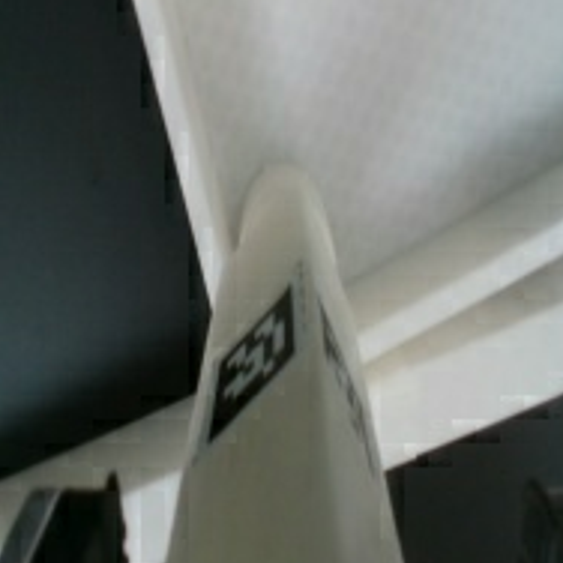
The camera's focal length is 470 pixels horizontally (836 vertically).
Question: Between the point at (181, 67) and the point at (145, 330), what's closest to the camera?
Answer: The point at (181, 67).

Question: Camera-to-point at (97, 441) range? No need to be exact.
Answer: ~0.20 m.

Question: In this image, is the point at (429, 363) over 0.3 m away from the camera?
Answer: Nope.

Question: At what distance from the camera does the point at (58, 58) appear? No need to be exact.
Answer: ~0.17 m.

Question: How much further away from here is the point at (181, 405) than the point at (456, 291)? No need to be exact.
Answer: ~0.03 m.

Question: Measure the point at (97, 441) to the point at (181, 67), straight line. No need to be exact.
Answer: ~0.10 m.

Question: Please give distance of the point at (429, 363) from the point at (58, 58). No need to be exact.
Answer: ~0.14 m.

